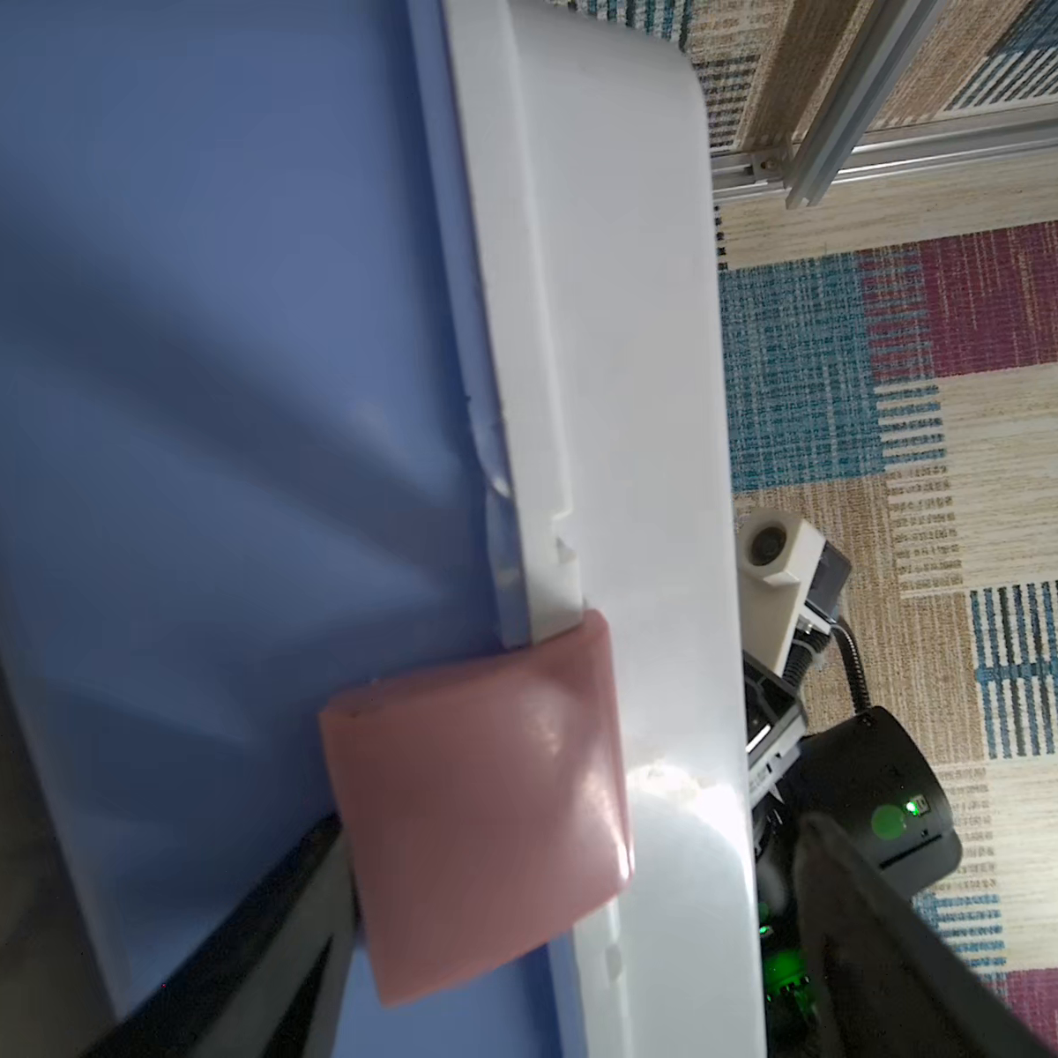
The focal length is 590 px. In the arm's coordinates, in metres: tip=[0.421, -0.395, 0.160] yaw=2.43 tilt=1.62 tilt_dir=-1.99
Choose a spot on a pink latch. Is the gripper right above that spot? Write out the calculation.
Pink latch: at (479, 825)
Where the gripper would land: (547, 857)
Gap right in the image: about -0.010 m
Gap up in the image: about -0.004 m
Image right, in the arm's axes = (cos(yaw), sin(yaw)) = (cos(2.43), sin(2.43)) = (-0.757, 0.653)
Image up, in the arm's axes = (-sin(yaw), cos(yaw)) = (-0.653, -0.757)
Move = gap right * image right + gap up * image up = -0.010 * (-0.757, 0.653) + (-0.004) * (-0.653, -0.757) = (0.010, -0.004) m
New position = tip + move = (0.421, -0.395) + (0.010, -0.004) = (0.431, -0.399) m
Length of the move = sqrt(0.010^2 + (-0.004)^2) = 0.011 m
Lined up (within 0.02 m)? 0.011 < 0.02, so yes
